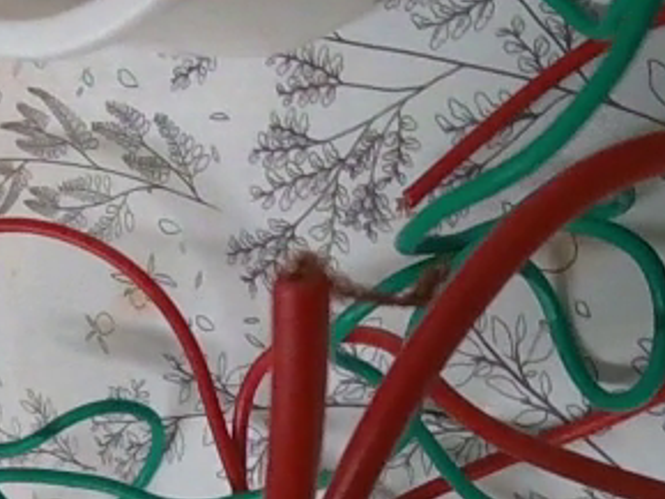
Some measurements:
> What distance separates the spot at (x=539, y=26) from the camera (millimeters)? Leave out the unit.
160
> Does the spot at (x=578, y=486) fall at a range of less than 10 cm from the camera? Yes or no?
No.
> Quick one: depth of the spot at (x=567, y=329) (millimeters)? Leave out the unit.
155
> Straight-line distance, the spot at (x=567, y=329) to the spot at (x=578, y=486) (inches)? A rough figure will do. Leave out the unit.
1
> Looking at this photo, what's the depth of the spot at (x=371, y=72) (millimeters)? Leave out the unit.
176
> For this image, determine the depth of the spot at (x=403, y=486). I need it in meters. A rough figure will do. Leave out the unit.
0.17
